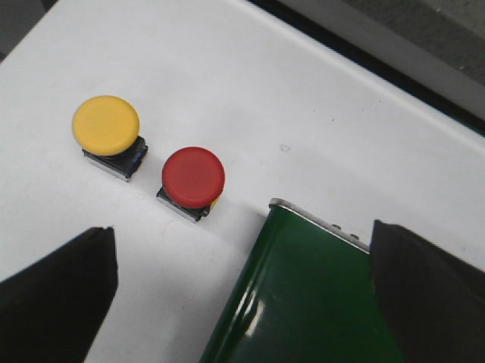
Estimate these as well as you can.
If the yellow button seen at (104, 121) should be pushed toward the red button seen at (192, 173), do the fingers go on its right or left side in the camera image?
Left
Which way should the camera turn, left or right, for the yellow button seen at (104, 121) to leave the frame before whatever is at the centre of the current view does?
Right
